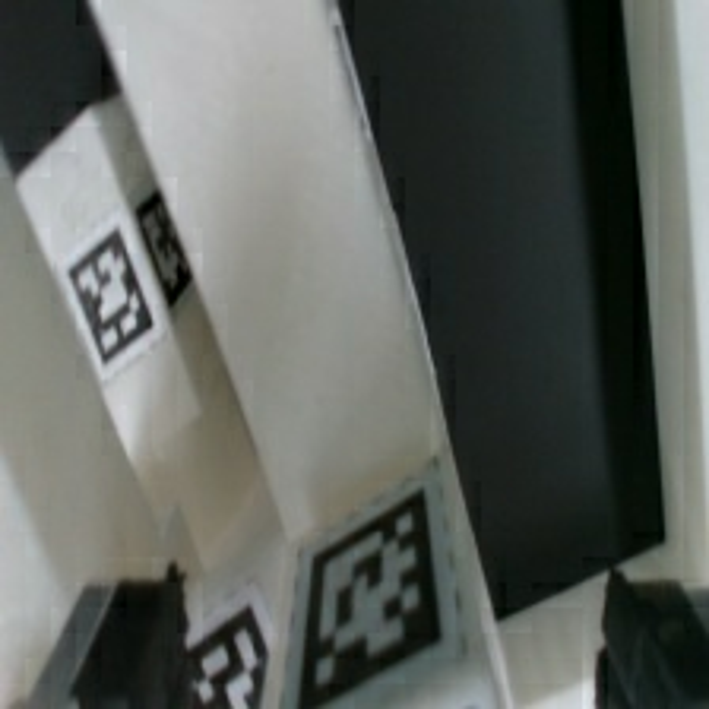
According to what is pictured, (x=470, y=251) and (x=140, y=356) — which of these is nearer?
(x=140, y=356)

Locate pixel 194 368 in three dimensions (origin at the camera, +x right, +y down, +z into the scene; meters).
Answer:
(-0.054, 0.004, 0.165)

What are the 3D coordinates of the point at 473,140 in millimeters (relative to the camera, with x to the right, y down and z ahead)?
(40, -41, 177)

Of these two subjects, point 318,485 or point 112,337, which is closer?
point 318,485

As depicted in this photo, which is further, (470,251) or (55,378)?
(470,251)

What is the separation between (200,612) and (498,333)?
130 mm

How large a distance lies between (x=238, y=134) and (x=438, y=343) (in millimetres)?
124

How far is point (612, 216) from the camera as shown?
18.2cm

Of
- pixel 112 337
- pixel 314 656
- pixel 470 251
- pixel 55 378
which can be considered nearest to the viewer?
pixel 314 656

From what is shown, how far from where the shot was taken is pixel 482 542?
0.21m

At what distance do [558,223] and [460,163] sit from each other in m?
0.04

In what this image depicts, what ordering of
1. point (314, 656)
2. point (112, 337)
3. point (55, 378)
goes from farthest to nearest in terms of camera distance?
1. point (112, 337)
2. point (55, 378)
3. point (314, 656)

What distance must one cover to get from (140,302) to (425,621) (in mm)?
122

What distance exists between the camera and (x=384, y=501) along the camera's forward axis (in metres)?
0.08

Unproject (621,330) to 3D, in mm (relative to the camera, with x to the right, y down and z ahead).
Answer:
(100, -4, 191)

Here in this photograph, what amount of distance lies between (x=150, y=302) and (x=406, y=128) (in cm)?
9.1

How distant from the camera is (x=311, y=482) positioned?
8.9 centimetres

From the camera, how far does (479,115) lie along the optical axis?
0.17m

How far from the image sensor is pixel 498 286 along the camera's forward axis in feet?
0.61

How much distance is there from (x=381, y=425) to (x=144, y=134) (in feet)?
0.15

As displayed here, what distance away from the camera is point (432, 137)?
0.18 m

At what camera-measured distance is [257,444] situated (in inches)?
3.49

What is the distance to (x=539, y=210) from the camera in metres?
0.18
